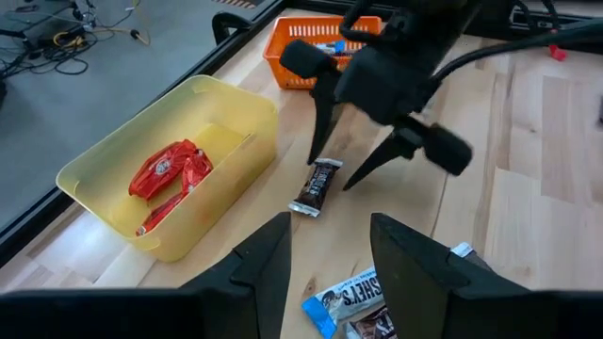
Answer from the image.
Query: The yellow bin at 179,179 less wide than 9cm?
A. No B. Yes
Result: A
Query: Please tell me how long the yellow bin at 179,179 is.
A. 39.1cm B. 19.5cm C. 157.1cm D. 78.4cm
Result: B
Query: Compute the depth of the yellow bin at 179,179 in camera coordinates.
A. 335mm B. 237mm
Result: A
